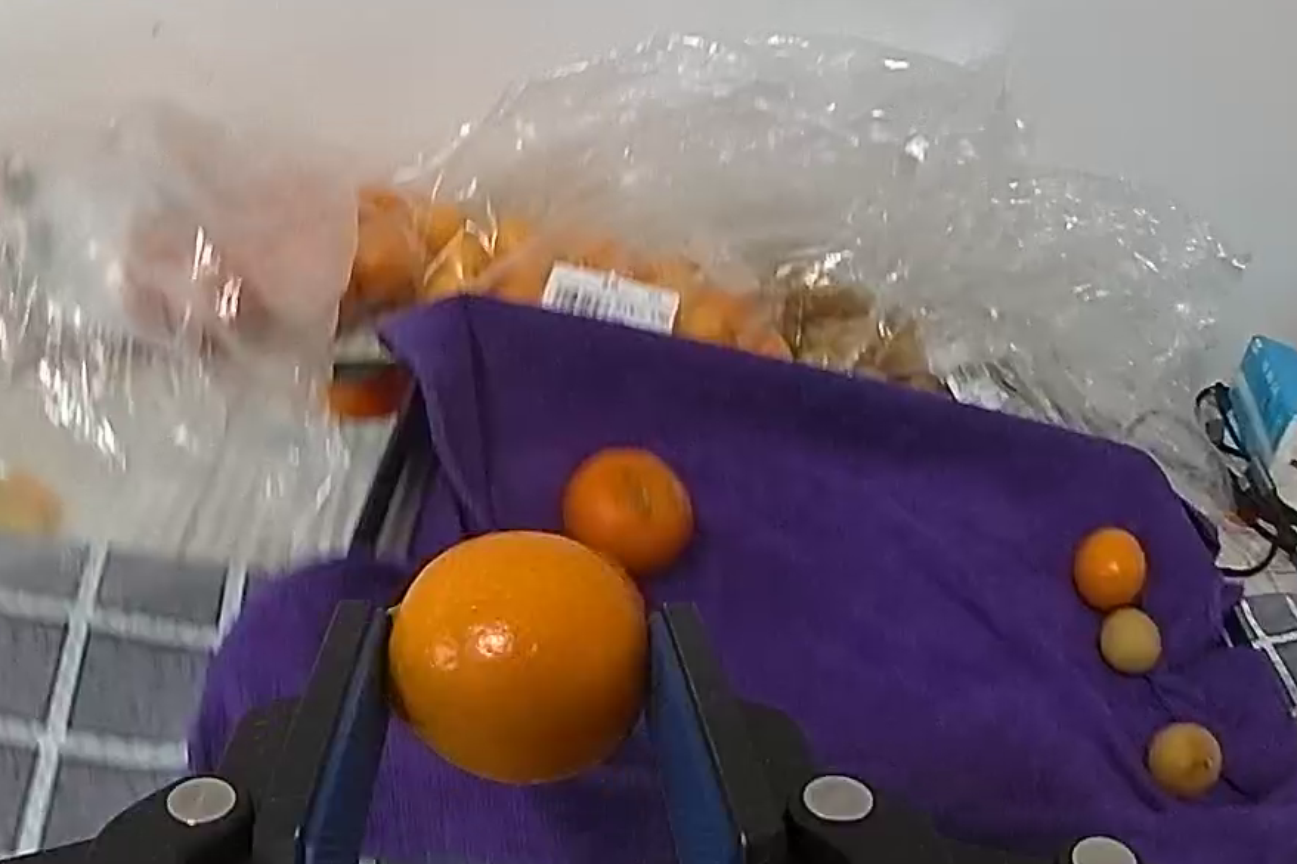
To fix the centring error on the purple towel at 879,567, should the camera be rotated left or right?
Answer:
Right
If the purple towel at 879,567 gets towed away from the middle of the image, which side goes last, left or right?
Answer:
Left
